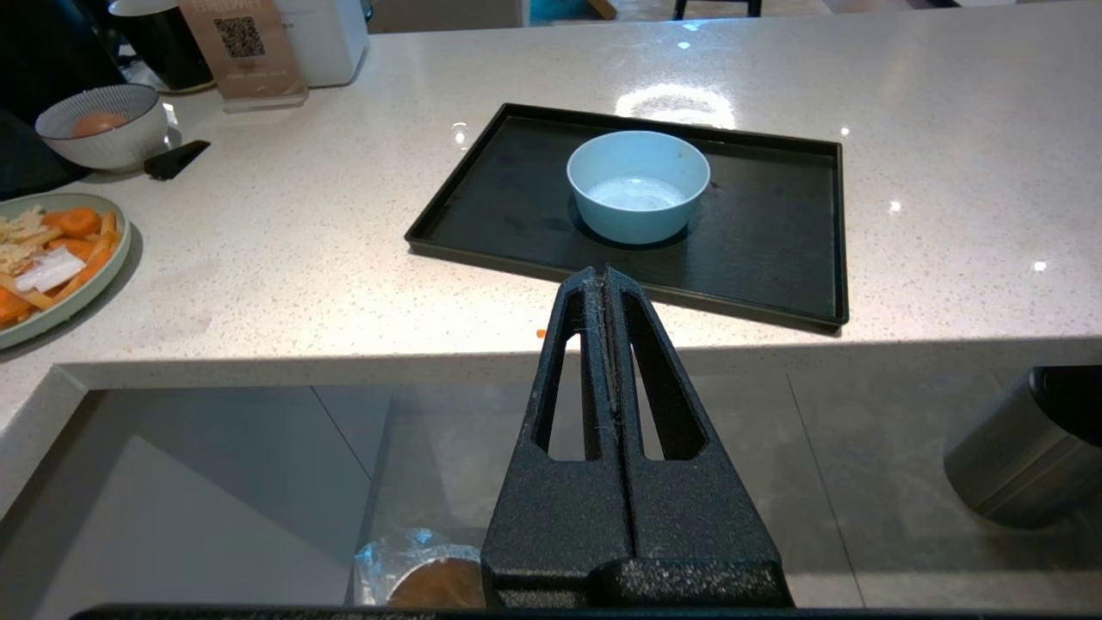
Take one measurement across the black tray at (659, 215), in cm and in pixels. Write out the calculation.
True span ≈ 36.1 cm
Opposite edges: (440, 189), (843, 237)
Span in pixels = √((843 - 440)² + (237 - 189)²) = 406 px
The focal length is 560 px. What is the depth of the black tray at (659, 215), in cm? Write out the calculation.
Depth = focal length × true span / span in pixels = 560 × 36.1 / 406 = 49.8 cm
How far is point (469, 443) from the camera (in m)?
1.251
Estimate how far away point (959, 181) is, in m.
0.537
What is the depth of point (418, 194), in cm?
54.2
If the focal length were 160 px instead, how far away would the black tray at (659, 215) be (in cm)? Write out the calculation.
Depth = focal length × true span / span in pixels = 160 × 36.1 / 406 = 14.2 cm
